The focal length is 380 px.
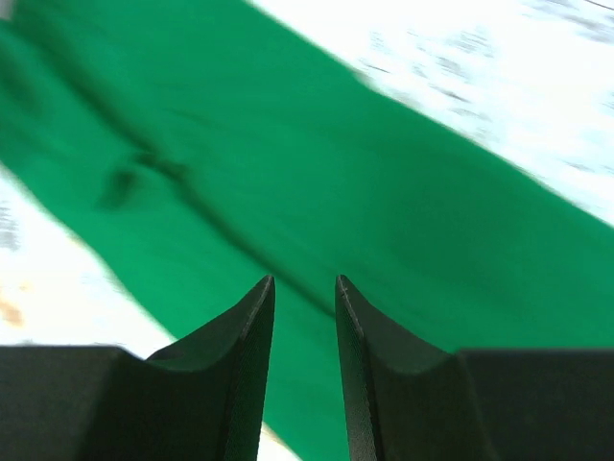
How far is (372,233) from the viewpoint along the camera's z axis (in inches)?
9.33

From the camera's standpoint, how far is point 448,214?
0.222m

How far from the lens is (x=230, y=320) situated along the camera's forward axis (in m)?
0.098

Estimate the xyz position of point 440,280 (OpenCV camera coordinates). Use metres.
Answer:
(0.081, 0.028, 0.228)

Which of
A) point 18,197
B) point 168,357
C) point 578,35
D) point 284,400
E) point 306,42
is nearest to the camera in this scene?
point 168,357

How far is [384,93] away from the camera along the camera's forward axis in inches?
8.89

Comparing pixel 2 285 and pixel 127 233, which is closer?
pixel 127 233

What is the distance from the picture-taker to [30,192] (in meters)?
0.341

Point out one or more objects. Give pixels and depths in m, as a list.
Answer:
- green cloth (403, 192): 0.229 m

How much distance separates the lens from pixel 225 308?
279mm

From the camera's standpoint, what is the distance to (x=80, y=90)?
1.001 feet

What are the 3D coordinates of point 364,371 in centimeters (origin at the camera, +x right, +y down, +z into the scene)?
(1.0, 2.4, 6.7)

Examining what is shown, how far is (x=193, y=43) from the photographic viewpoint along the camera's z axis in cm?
26.0

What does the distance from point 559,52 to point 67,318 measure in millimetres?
425

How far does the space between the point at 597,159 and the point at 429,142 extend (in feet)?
0.279

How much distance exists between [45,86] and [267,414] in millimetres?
329

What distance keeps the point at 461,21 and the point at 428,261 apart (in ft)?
0.450

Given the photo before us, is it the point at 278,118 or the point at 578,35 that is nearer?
the point at 578,35
